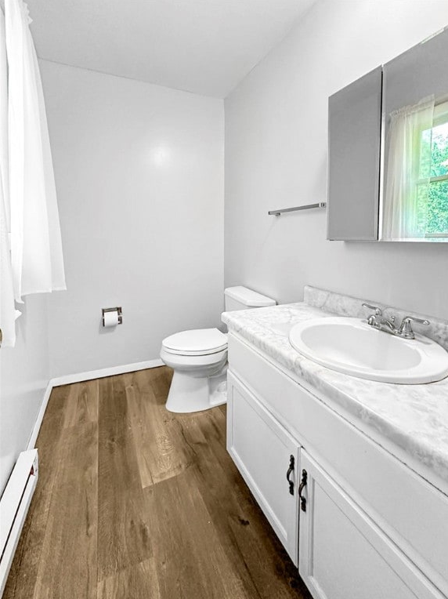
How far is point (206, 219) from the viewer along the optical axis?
278 centimetres

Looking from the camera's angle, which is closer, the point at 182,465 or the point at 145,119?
the point at 182,465

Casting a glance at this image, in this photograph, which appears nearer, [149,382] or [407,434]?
[407,434]

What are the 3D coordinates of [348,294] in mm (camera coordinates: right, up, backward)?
(584, 23, -1488)

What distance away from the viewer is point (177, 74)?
7.52 feet

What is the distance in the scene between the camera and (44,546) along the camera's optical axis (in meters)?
1.19

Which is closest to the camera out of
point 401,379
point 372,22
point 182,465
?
point 401,379

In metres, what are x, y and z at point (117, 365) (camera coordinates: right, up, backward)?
(-0.88, -0.55, -2.63)

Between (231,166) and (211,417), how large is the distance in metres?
1.95

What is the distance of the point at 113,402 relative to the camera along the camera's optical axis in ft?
7.29

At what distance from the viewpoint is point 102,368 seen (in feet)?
8.49

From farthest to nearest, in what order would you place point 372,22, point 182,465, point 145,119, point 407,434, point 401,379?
point 145,119 > point 182,465 > point 372,22 > point 401,379 > point 407,434

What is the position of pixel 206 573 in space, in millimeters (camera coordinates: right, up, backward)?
(-61, -944, -1098)

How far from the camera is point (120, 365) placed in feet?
8.67

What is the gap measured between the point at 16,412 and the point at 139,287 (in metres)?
1.32

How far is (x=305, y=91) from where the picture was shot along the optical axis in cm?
170

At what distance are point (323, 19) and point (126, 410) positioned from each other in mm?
2459

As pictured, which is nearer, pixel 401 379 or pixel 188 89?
pixel 401 379

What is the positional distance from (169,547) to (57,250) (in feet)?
4.83

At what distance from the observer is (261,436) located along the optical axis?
1.23 meters

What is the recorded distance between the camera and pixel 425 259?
3.73 feet

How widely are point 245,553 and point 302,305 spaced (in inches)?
42.9

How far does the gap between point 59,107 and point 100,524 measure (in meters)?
2.50
